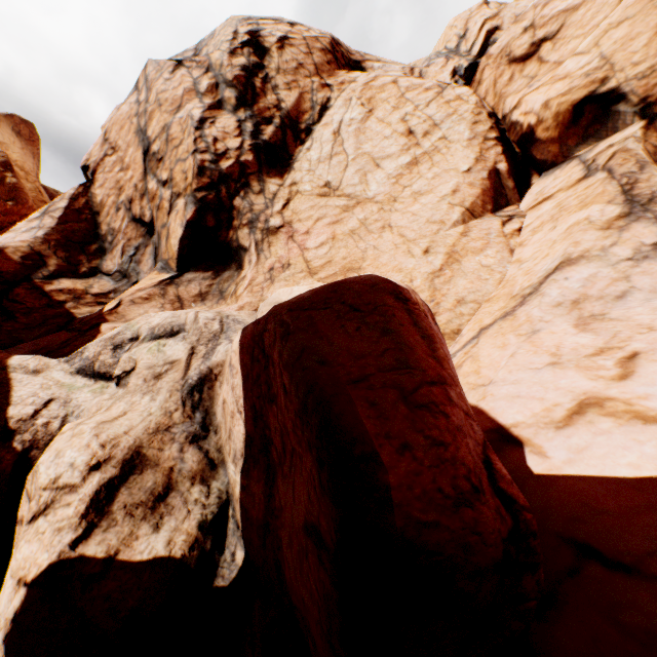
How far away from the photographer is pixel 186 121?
16.5 meters

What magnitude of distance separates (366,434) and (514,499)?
116 centimetres

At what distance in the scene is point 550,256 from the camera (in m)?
8.37

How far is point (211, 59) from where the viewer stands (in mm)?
17656

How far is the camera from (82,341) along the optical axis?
35.9ft

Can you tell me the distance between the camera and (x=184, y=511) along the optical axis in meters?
4.39

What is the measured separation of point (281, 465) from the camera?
10.2ft

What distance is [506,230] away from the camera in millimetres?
10984

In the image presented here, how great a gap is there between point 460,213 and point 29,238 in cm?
2172

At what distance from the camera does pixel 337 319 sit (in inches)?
115

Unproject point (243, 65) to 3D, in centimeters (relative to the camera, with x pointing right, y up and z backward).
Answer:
(-449, 1395, -1741)

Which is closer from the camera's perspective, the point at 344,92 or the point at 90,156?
the point at 344,92

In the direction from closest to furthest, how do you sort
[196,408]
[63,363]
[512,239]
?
[196,408]
[63,363]
[512,239]

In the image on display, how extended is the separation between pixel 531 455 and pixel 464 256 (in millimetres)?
7374

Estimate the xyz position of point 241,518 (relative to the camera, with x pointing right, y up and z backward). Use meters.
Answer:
(-1.07, -2.35, -4.06)

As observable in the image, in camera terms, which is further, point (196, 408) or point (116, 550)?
point (196, 408)

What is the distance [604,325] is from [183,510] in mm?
7835

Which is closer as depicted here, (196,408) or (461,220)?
(196,408)

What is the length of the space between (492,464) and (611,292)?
271 inches

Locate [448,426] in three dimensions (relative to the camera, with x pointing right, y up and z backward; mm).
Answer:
(808, -663, -2221)

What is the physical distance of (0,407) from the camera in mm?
7102

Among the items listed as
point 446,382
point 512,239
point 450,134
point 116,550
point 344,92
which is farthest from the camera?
point 344,92

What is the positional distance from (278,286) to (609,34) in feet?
46.9
